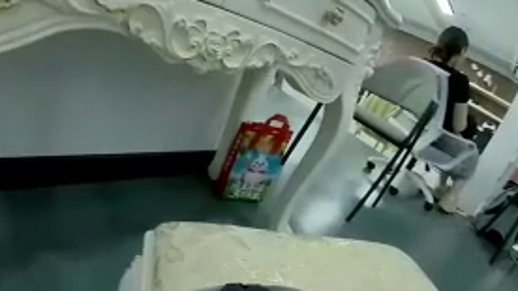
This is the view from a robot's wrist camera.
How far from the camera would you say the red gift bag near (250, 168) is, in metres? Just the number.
0.980
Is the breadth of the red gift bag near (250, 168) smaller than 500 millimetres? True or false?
true
